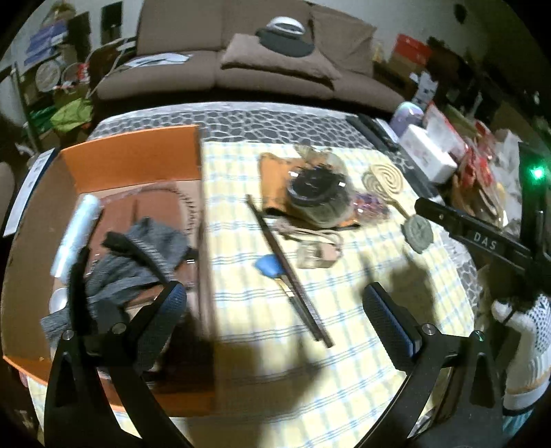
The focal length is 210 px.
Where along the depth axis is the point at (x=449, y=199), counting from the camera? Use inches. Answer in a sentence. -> From the viewpoint of this photo, the point at (x=449, y=199) is 17.0 in away.
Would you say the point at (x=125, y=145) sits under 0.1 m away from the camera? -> Nope
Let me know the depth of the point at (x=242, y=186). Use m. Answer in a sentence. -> The z-distance from the camera to the point at (x=242, y=186) is 0.324 m.
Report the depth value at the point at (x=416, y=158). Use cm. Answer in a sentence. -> From the lens, the point at (x=416, y=158) is about 47.2 cm away.
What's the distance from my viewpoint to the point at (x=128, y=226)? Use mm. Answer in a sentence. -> The range from the camera to the point at (x=128, y=226) is 225 mm.
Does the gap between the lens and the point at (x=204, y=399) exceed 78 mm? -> Yep
